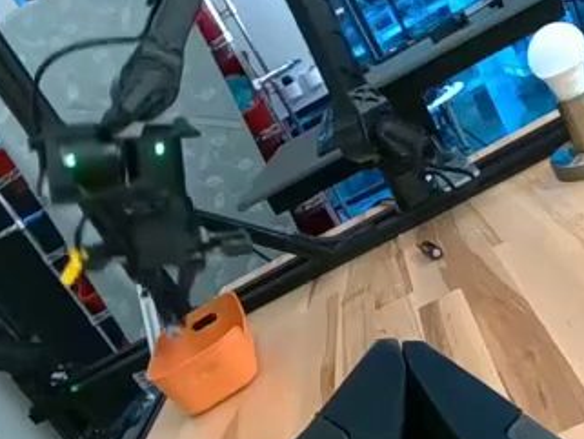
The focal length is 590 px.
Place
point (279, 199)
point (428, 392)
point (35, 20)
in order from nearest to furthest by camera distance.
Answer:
point (428, 392) < point (279, 199) < point (35, 20)

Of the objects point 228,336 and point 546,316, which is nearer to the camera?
point 546,316

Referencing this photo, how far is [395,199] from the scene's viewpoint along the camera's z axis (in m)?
0.775

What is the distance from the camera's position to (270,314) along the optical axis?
30.00 inches

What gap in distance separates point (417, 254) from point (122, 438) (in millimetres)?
388

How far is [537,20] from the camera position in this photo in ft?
3.630

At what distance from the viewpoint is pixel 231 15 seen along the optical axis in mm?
2540

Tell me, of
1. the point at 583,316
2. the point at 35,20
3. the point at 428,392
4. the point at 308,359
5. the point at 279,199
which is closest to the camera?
the point at 428,392

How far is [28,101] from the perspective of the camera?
72.8 cm

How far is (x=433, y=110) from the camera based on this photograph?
1.187 m

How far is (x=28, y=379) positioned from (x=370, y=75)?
0.926m

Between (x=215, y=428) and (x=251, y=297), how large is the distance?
0.276m

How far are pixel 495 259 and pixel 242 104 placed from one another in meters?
1.940

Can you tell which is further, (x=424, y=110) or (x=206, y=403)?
(x=424, y=110)

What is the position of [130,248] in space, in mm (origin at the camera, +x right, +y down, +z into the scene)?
(-159, 30, 604)

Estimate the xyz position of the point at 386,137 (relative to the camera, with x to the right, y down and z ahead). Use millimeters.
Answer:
(116, -99, 720)

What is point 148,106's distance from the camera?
595 mm

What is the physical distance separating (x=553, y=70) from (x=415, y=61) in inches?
23.71

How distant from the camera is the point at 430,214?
2.479ft

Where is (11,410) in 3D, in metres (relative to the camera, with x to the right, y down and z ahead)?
(-1.259, 0.867, 2.729)

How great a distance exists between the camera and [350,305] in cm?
65.0

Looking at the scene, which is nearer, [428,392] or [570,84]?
[428,392]

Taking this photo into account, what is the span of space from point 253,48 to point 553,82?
215.4 cm
